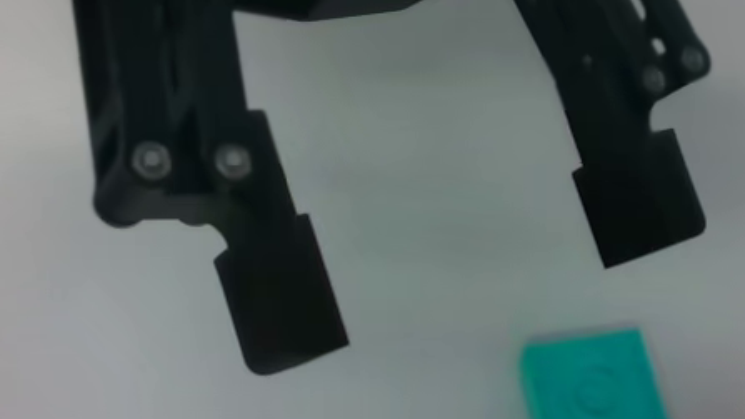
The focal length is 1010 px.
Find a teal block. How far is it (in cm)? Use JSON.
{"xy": [594, 399], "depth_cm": 25.1}
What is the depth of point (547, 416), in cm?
24.9
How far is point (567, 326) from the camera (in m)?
0.272
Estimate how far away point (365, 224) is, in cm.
28.3
